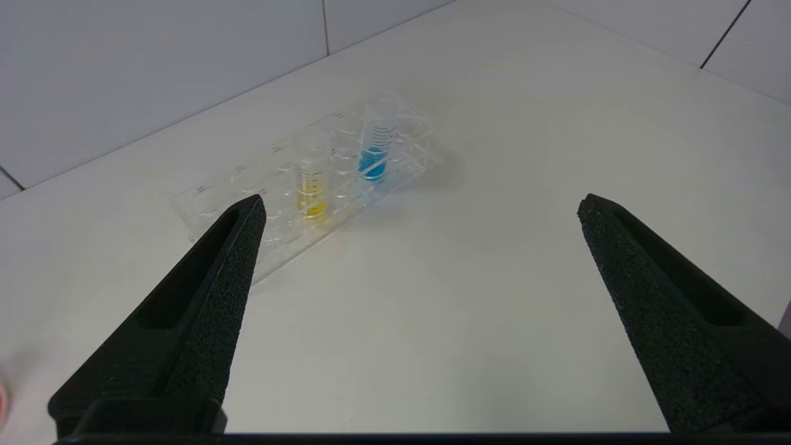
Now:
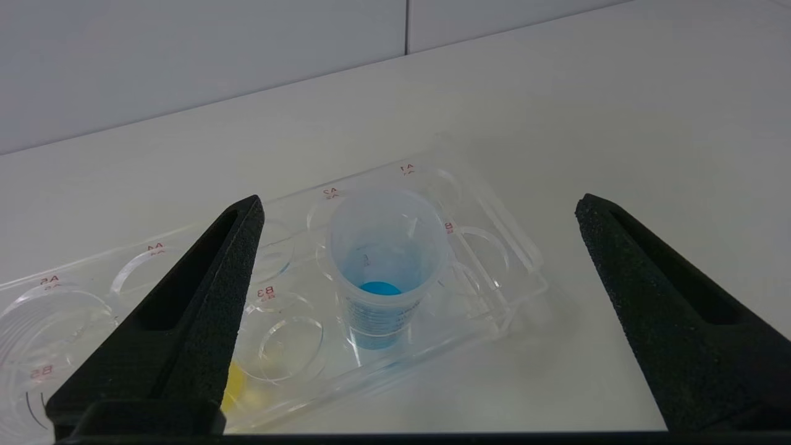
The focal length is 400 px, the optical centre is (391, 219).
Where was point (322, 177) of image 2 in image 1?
[311, 129]
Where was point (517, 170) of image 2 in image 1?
[413, 106]
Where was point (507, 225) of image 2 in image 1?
[415, 131]
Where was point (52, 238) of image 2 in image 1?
[168, 191]
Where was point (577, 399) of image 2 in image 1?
[464, 189]
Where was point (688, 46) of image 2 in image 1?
[487, 26]
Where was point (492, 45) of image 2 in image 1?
[379, 42]
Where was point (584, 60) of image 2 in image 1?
[434, 42]
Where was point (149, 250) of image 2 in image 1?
[231, 182]
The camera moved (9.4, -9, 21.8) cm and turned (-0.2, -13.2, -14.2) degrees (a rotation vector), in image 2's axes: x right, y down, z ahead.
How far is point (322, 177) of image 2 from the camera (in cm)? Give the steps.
Same point in image 1: (311, 129)
Lens distortion: small
Corrected for the turn = (311, 129) rotated by (0.2, 13.2, 14.2) degrees = (428, 123)
Parallax in x = 428 - 322 = 106 px
Pixels from centre = 428 - 391 = 37 px
Depth = (focal length * move right - pixels from centre * move ahead) / parallax = (400 * 9.4 - 37 * 21.8) / 106 = (3760 - 806.6) / 106 = 2953.4 / 106 = 27.9 cm
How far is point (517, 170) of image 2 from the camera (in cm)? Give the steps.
Same point in image 1: (413, 106)
Lens distortion: small
Corrected for the turn = (413, 106) rotated by (0.2, 13.2, 14.2) degrees = (537, 120)
Parallax in y = 120 - 170 = -50 px
Pixels from centre = 120 - 219 = -99 px
Depth = (focal length * move down - pixels from centre * move ahead) / parallax = (400 * (-9) - (-99) * 21.8) / (-50) = (-3600 - (-2158.2)) / (-50) = -1441.8 / (-50) = 28.8 cm
